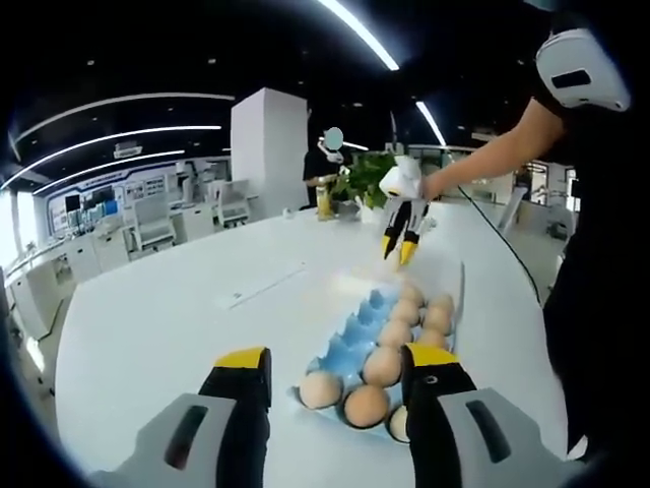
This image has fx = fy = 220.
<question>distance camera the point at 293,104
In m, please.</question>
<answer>around 2.91 m</answer>
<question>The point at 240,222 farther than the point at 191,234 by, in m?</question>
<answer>around 0.56 m</answer>
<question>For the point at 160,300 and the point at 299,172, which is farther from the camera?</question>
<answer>the point at 299,172</answer>
